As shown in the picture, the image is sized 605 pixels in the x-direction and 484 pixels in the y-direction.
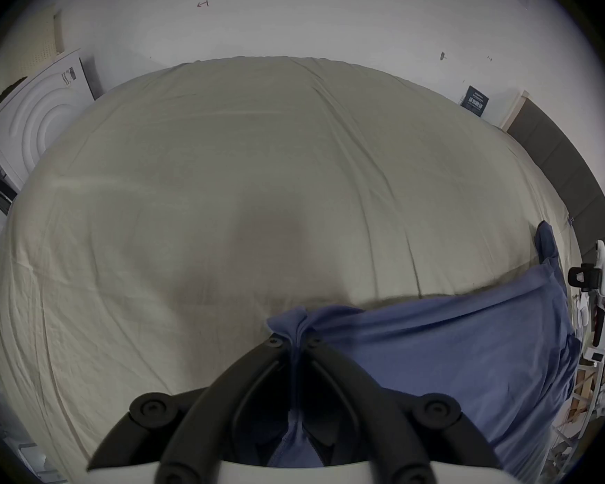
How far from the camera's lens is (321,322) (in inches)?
4.57

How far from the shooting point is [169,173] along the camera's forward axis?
0.511 ft

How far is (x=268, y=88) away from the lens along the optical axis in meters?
0.27

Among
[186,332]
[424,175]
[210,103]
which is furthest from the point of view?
[210,103]

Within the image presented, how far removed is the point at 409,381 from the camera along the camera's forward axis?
4.58 inches

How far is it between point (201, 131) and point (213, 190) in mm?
107

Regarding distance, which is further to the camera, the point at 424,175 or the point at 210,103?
the point at 210,103

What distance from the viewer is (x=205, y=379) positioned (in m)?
0.09

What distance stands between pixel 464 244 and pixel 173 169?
29.9cm

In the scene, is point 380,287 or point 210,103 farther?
point 210,103

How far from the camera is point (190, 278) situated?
0.382ft

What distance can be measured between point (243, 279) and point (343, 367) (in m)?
0.08

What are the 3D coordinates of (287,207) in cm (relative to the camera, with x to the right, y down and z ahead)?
(-1.1, -2.6, 14.9)

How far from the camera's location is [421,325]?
12.7 centimetres

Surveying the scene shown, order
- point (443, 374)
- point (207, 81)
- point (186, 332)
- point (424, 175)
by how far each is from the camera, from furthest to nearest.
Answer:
1. point (207, 81)
2. point (424, 175)
3. point (443, 374)
4. point (186, 332)

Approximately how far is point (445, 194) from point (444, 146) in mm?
142

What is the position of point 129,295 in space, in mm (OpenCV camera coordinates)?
(-126, 39, 103)

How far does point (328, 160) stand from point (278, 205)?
0.244 feet

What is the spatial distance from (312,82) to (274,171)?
286 millimetres

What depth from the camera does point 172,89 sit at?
0.901ft

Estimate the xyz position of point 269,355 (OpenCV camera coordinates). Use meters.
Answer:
(-0.014, 0.049, 0.076)

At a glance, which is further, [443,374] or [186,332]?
[443,374]

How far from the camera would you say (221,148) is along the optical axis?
17.6cm
